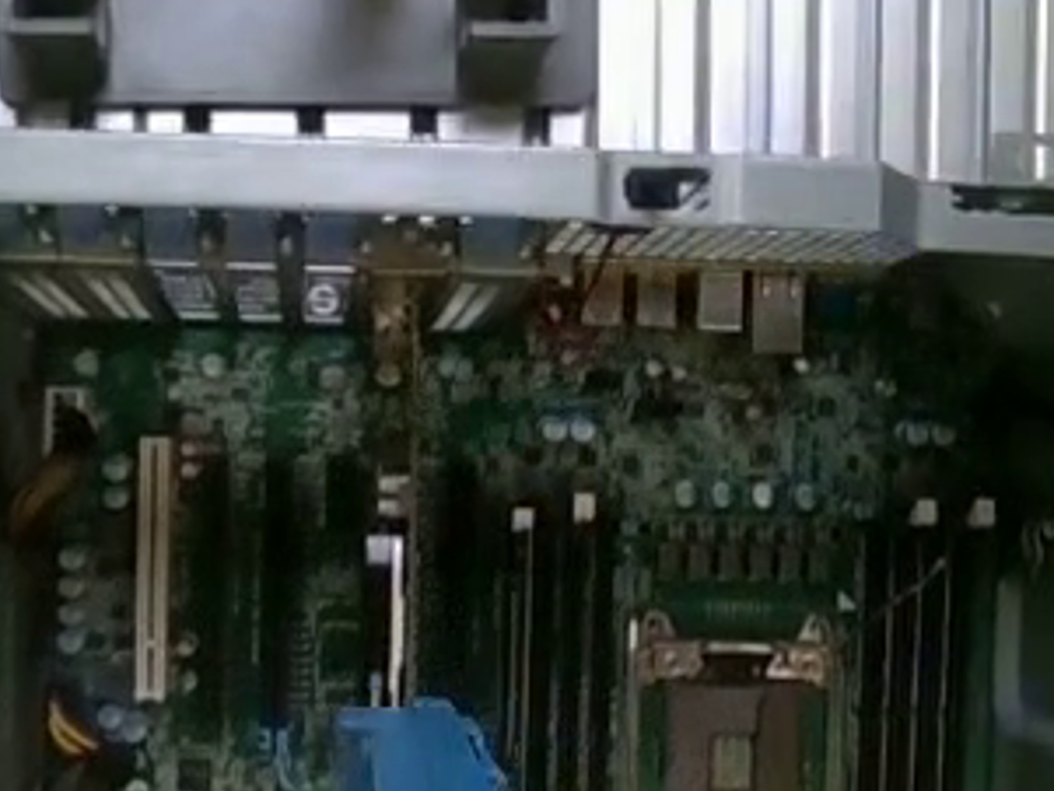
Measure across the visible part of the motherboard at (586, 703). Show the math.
Actual size ≈ 31.5 cm
Endpoints: (50, 703), (982, 703)
Size in pixels = 982 − 50 = 932 px
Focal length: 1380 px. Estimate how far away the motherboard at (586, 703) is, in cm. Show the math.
Distance = focal length × actual size / size in pixels = 1380 × 31.5 / 932 = 46.6 cm
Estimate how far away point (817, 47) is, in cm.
48.1
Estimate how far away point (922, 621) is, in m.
0.471
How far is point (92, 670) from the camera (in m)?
0.459
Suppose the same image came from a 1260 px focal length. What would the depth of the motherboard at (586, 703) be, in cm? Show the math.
Distance = focal length × actual size / size in pixels = 1260 × 31.5 / 932 = 42.6 cm
